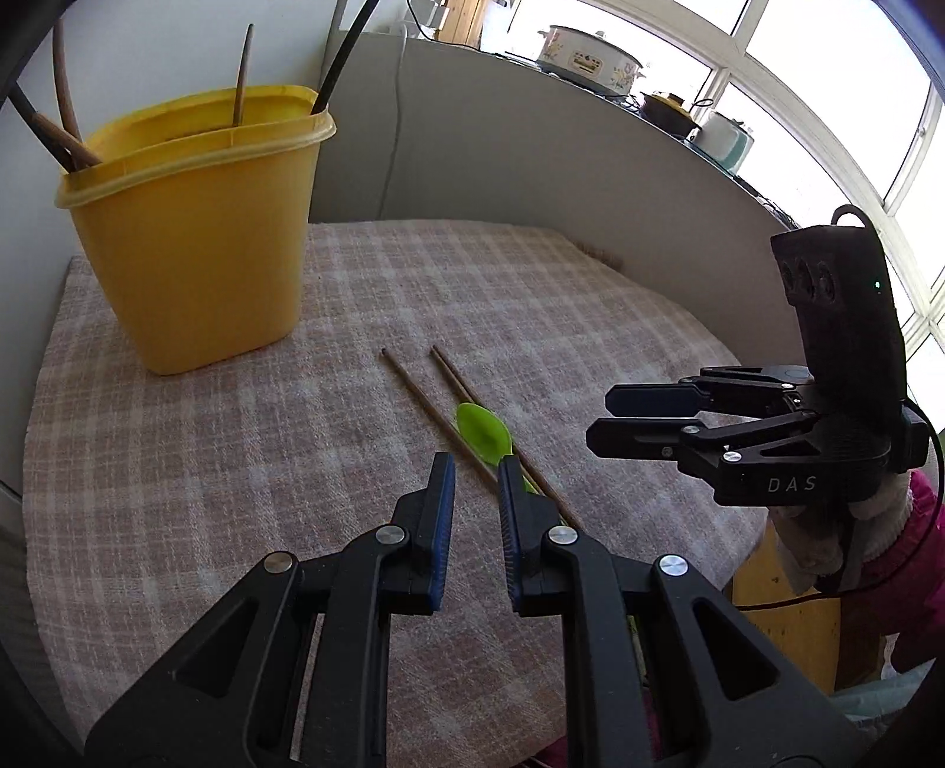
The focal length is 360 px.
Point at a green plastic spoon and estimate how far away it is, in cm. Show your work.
Position in the image: (480, 428)
Endpoints: (468, 444), (498, 418)
Size in pixels = √((498 - 468)² + (444 - 418)²) = 40 px
Real size ≈ 2.3 cm
Distance from the camera = focal length · real size / size in pixels = 360 · 2.3 / 40 = 20.7 cm
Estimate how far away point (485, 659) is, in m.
0.133
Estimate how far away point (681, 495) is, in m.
0.229
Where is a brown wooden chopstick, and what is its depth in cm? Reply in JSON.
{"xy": [450, 371], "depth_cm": 23.6}
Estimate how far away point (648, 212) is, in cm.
40.1
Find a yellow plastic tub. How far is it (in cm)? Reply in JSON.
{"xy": [192, 214], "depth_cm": 10.5}
